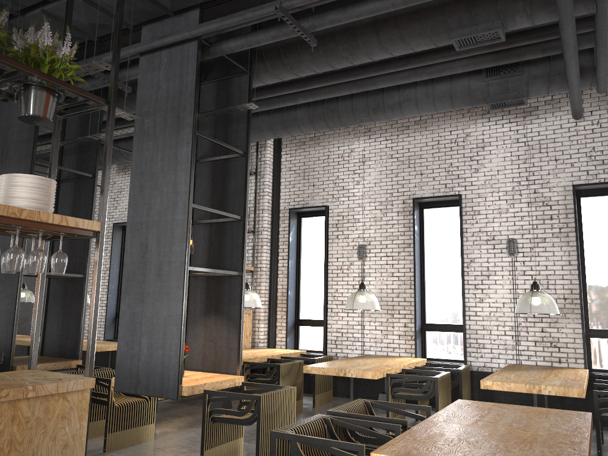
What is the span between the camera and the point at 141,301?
5267 mm

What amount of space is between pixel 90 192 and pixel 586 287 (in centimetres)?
730

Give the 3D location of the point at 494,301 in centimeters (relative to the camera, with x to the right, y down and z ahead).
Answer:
(291, 128, 803)

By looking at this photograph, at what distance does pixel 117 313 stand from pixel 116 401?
688 cm

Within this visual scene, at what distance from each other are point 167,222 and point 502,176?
544 cm

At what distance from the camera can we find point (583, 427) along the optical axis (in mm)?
3492

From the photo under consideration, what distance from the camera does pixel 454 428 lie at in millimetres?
3363

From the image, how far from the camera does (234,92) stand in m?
6.41

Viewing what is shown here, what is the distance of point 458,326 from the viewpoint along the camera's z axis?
8.45 metres

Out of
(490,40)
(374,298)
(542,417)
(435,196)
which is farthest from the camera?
(435,196)

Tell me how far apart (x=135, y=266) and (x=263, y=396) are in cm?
188

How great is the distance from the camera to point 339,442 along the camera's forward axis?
312cm

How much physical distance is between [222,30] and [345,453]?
4132 millimetres

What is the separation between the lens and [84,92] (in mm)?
3487

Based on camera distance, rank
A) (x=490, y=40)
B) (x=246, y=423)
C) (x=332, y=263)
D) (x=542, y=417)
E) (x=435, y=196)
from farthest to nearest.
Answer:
(x=332, y=263)
(x=435, y=196)
(x=490, y=40)
(x=246, y=423)
(x=542, y=417)

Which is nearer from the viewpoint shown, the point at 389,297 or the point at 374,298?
the point at 374,298

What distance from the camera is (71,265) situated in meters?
7.36

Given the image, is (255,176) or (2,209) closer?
(2,209)

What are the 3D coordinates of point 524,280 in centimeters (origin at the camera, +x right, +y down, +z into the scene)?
(330, 95, 789)

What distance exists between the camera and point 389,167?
30.3 feet

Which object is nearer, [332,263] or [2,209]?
[2,209]

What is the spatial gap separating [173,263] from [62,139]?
3.93 m

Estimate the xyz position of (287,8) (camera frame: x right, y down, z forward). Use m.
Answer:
(-0.15, -1.90, 4.78)
